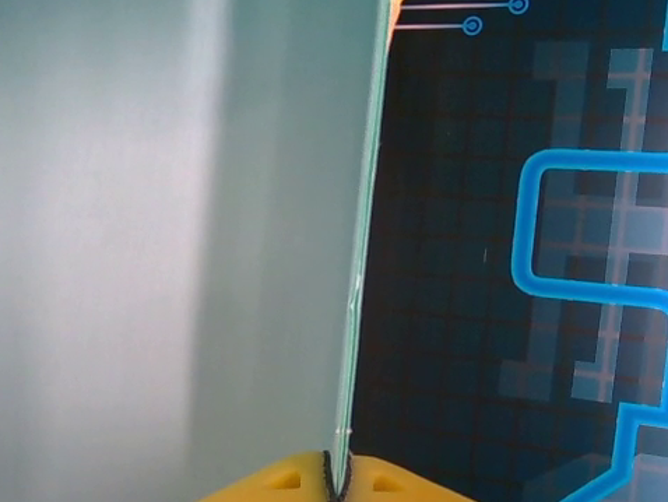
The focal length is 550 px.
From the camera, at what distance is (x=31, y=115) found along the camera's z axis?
12.4 cm

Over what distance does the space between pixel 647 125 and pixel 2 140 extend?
0.502m

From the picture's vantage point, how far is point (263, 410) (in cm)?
10.9

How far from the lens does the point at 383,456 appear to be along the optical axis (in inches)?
20.93

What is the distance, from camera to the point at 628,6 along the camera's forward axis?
0.483 metres

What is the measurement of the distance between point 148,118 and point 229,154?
0.069ft

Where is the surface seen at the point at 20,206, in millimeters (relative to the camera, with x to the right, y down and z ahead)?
(-71, -10, 122)

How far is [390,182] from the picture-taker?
53.5cm

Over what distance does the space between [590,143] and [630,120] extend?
3.7 centimetres

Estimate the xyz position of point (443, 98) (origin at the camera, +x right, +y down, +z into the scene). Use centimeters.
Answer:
(10.3, -14.3, 52.3)

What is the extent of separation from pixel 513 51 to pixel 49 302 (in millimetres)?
488

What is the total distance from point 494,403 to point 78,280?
0.458 metres

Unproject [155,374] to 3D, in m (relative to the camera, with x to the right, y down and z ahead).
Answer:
(-0.039, 0.027, 0.118)

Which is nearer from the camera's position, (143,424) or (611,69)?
(143,424)

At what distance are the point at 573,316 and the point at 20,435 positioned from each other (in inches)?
18.44

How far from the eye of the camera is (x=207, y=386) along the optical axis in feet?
0.376

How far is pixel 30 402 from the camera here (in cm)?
12.0

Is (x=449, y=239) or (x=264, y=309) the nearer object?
(x=264, y=309)

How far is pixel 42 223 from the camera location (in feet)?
0.401

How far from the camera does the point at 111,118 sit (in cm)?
12.4
